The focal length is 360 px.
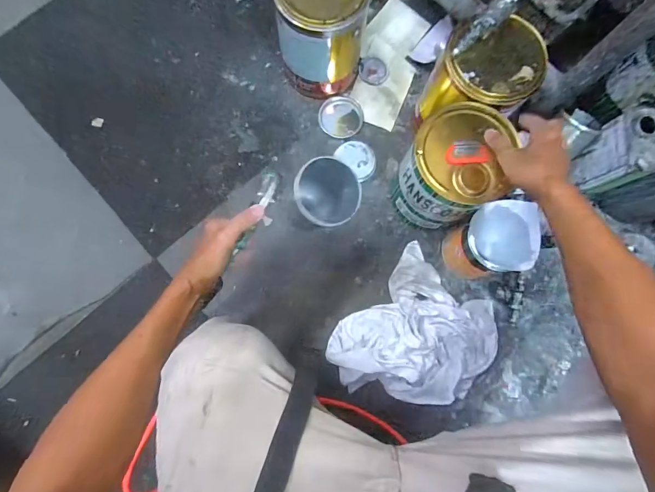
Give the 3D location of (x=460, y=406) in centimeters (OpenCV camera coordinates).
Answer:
(25.0, 30.0, 67.2)

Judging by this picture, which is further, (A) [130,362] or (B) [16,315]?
(B) [16,315]

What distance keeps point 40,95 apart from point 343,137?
24.23 inches

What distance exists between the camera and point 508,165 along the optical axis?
472mm

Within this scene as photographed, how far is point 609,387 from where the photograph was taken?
1.027 ft

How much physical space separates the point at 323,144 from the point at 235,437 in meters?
0.59

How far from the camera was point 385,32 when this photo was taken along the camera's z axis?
2.610ft

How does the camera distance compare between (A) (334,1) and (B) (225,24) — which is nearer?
(A) (334,1)

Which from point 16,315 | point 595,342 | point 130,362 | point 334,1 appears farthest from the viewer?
point 16,315

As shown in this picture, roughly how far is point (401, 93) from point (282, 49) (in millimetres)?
264

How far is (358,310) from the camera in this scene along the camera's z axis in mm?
687

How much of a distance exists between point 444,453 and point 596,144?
24.50 inches

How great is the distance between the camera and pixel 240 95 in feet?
2.50

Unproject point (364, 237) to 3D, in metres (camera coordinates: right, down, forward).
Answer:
(0.075, -0.017, 0.727)

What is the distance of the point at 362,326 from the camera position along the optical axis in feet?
2.21

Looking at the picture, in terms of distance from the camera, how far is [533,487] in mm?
338

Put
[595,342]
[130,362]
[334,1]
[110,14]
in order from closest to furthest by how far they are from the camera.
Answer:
1. [595,342]
2. [130,362]
3. [334,1]
4. [110,14]

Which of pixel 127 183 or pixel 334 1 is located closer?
pixel 334 1

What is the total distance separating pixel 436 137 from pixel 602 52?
0.28 m

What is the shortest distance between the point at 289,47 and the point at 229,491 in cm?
72.6

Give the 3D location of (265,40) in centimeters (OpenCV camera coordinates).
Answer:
(-13.6, -45.0, 78.4)

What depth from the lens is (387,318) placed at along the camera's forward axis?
0.66m

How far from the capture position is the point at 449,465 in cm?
34.3
